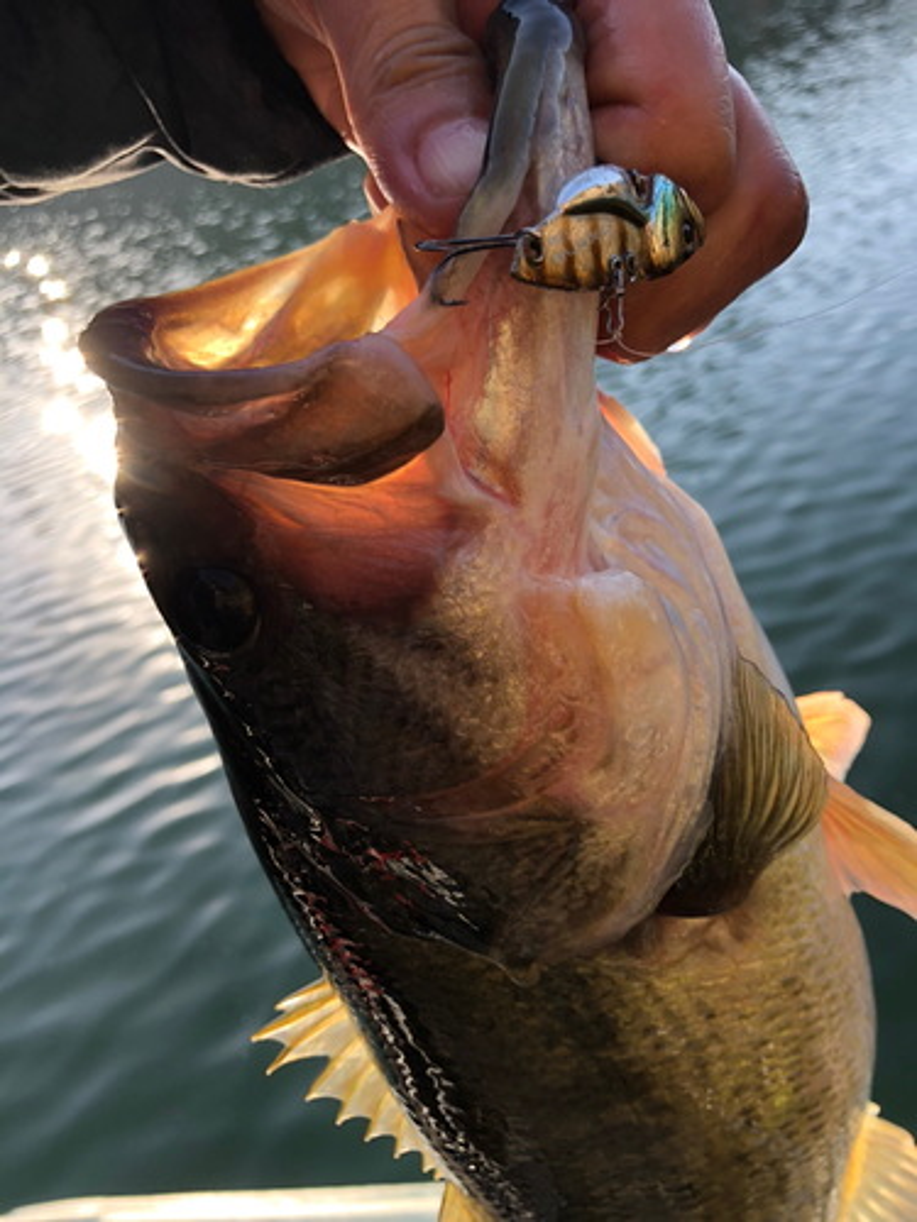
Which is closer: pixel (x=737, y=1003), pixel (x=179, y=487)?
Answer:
Looks like pixel (x=179, y=487).
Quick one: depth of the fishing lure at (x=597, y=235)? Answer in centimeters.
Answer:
Close to 32.5 centimetres.
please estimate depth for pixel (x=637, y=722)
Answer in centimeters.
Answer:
That's 38.4 centimetres.
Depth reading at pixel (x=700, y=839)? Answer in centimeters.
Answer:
It's roughly 40.7 centimetres from the lens.
